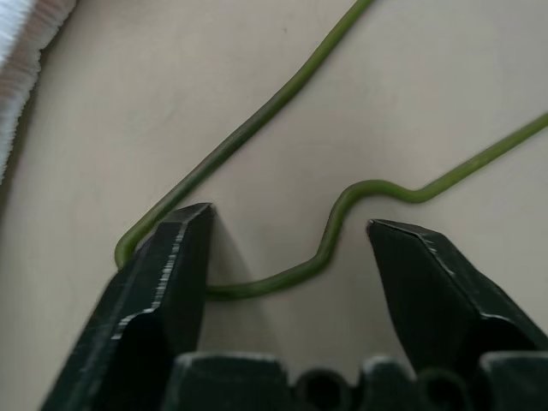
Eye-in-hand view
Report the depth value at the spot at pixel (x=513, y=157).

112 millimeters

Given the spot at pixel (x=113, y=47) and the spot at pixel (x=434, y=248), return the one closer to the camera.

The spot at pixel (x=434, y=248)

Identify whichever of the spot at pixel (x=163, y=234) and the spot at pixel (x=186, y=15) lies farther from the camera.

The spot at pixel (x=186, y=15)

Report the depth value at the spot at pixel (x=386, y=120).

109 millimeters

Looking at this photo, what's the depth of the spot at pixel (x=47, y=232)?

100 millimeters

